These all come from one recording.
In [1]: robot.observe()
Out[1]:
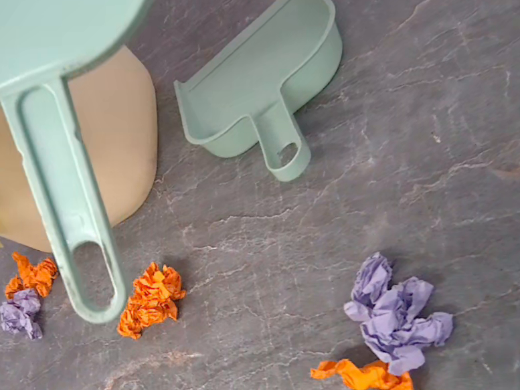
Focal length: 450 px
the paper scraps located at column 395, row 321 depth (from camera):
236 mm.
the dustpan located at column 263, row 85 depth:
396 mm.
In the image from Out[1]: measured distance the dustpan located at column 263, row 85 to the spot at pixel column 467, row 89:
153 mm.
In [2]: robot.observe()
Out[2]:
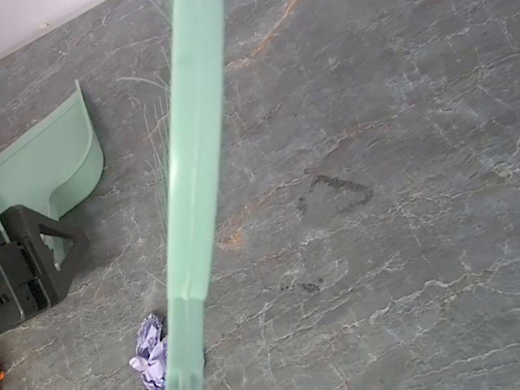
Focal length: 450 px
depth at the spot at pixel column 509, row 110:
325 mm.
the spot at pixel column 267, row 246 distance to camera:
327 mm.
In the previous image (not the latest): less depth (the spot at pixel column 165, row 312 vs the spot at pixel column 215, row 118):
The spot at pixel column 165, row 312.
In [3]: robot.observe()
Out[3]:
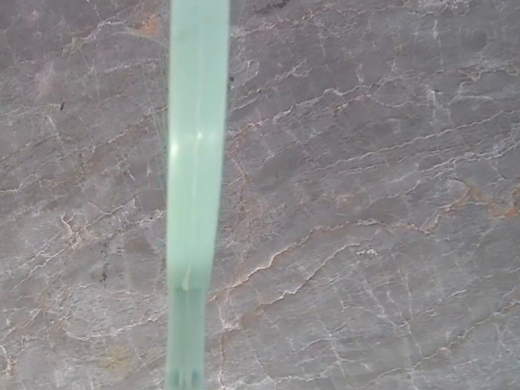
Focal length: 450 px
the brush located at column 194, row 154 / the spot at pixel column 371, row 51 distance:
273 mm.
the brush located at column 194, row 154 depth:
79 mm.
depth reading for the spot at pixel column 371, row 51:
328 mm.
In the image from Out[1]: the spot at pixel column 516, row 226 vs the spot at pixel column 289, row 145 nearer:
The spot at pixel column 516, row 226.
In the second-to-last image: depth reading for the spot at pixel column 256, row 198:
346 mm.
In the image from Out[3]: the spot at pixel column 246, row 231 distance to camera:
292 mm.
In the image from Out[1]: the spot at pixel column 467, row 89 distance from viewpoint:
303 mm.
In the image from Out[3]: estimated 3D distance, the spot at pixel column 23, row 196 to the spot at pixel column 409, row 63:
267 mm.
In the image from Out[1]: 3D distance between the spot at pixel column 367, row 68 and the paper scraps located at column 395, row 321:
181 mm.
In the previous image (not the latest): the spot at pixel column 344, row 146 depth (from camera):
345 mm.
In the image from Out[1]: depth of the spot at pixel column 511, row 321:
237 mm.
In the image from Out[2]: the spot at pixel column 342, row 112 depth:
357 mm.
